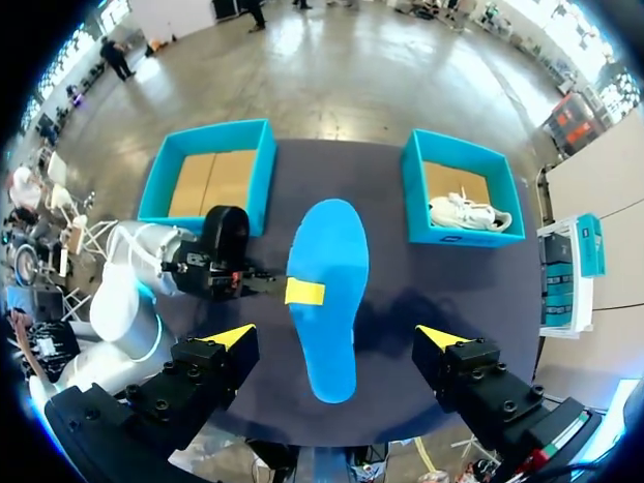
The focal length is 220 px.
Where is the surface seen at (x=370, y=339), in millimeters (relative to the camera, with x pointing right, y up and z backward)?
(125, -259, -524)

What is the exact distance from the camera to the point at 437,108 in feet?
5.70

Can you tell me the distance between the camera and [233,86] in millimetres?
1798

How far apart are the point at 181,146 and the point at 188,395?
794mm

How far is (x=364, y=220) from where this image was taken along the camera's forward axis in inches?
23.54

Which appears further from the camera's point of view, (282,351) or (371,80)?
(371,80)

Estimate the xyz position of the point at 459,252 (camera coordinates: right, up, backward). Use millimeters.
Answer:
(420, -32, -576)

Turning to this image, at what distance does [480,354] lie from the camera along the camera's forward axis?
5.8 cm

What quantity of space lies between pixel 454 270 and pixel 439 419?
50.3 cm

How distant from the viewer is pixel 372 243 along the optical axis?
0.58 metres

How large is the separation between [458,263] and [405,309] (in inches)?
8.88

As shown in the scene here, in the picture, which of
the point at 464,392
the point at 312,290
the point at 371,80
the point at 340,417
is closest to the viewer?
the point at 464,392

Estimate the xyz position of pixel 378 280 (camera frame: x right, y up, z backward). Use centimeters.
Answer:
(15.0, -10.5, -56.0)

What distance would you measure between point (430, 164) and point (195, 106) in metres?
2.43

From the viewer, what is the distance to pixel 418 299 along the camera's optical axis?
21.54 inches

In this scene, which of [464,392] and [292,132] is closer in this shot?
[464,392]

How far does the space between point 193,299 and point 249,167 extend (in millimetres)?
437

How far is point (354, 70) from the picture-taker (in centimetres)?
184.7

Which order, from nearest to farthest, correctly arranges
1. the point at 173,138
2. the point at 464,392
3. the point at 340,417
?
the point at 464,392
the point at 340,417
the point at 173,138

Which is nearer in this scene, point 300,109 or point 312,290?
point 312,290

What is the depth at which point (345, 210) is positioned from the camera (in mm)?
248

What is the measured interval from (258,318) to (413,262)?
1.486ft

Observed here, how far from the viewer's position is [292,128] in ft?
5.31
